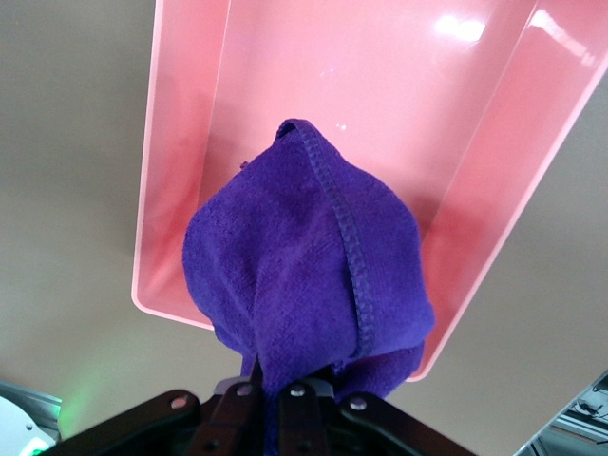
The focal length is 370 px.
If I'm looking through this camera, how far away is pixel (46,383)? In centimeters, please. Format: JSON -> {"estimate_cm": 47.5}
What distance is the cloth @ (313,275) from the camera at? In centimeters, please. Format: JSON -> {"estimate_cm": 13.9}
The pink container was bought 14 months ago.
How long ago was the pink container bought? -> 14 months ago
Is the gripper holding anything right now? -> Yes, it is gripping a bunched-up purple cloth.
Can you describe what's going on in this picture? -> A black gripper is holding a purple cloth partly over a shiny pink plastic bin. The bin rests on a plain greyish surface, and a green glow shows near a white object in the lower left corner. Part of some other equipment is visible at the lower right edge.
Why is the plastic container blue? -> The plastic container is actually pink, not blue.
